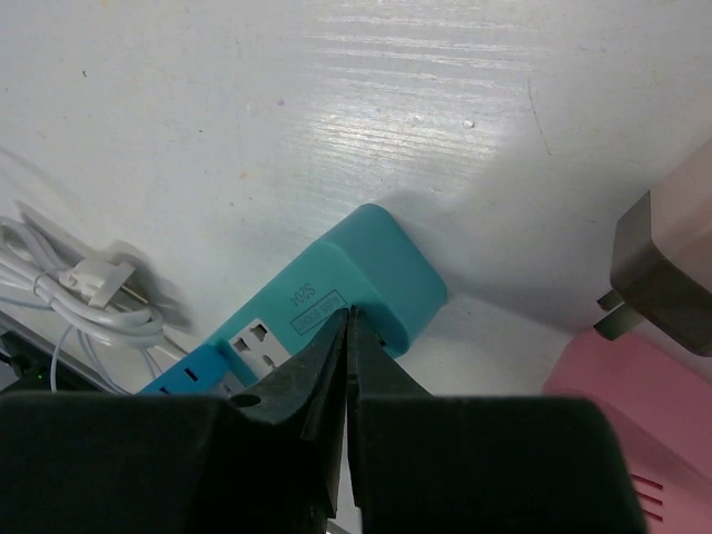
Would the plug @ 661,269 be on the left or right hand side of a person looking over the camera's shoulder? Answer: right
In standard image pixel coordinates, would the check x(the plug @ 661,269) < x(the blue adapter @ 364,264) pass? Answer: no
